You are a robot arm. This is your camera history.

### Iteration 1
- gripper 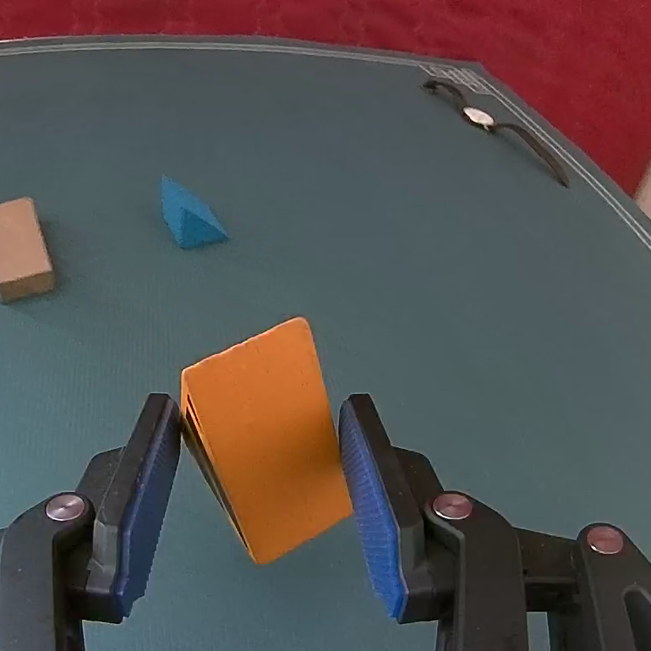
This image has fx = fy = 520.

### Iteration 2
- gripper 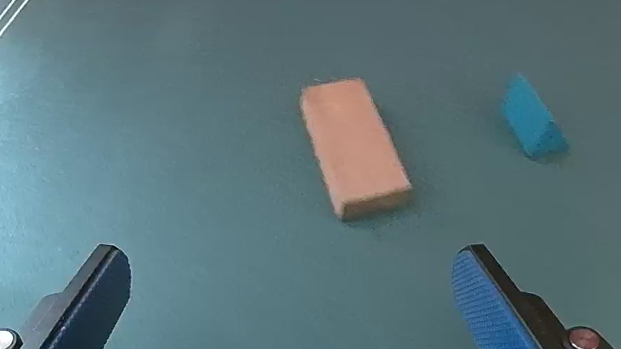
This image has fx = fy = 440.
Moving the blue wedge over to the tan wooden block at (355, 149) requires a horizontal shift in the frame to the left.
